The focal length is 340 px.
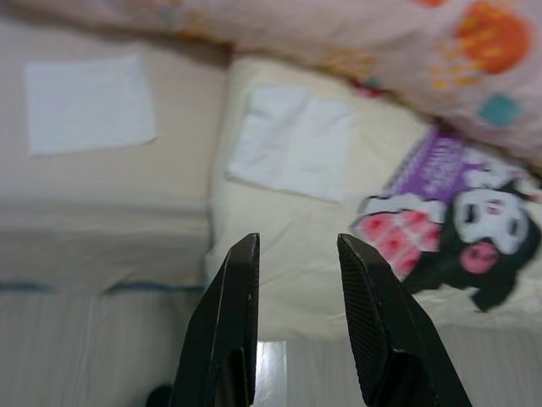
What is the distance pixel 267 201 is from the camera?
1.022ft

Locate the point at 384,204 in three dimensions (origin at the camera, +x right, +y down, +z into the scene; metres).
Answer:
(0.109, 0.005, 0.331)

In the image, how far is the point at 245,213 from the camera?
1.006ft

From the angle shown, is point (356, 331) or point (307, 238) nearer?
point (356, 331)

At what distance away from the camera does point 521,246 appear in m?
0.35

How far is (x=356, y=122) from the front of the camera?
1.139ft

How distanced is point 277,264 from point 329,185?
88 millimetres

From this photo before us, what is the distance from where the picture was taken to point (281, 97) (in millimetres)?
332

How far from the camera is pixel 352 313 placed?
0.304 ft

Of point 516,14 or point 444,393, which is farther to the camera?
point 516,14

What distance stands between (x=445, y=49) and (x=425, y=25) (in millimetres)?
27

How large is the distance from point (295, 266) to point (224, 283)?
0.23m

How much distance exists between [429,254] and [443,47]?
0.614 ft

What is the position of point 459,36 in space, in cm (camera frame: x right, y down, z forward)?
(15.7, -13.7, 28.5)

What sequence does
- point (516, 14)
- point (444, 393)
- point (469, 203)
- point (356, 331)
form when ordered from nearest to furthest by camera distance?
1. point (444, 393)
2. point (356, 331)
3. point (516, 14)
4. point (469, 203)

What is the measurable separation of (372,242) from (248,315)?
0.27 m

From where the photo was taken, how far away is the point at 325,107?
344mm

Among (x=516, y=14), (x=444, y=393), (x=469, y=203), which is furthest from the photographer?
(x=469, y=203)

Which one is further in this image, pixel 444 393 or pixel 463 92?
pixel 463 92

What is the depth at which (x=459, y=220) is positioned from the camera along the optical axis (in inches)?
13.59

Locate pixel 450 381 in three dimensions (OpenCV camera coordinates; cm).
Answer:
(3.2, 3.3, 6.2)

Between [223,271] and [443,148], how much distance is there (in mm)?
341

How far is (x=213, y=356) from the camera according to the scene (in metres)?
0.07
